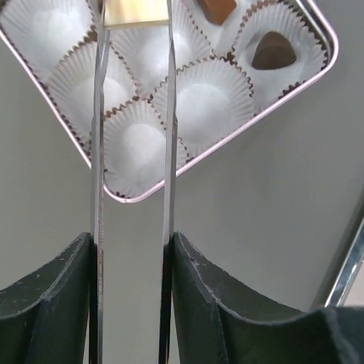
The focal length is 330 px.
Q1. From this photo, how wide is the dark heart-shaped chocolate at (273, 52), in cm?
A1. roughly 2.6 cm

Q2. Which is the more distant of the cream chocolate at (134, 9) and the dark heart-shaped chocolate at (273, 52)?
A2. the dark heart-shaped chocolate

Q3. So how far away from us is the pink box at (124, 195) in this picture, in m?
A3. roughly 0.227 m

